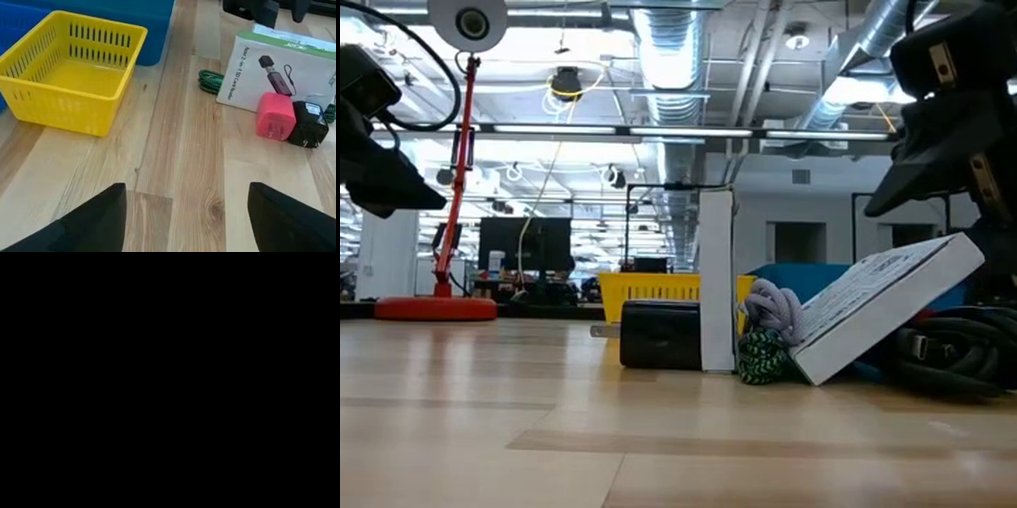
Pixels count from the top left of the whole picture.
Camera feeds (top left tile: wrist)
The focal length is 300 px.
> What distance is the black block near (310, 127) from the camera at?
297 mm
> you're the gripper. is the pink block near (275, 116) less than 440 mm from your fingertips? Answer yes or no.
yes
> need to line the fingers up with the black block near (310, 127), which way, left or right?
right
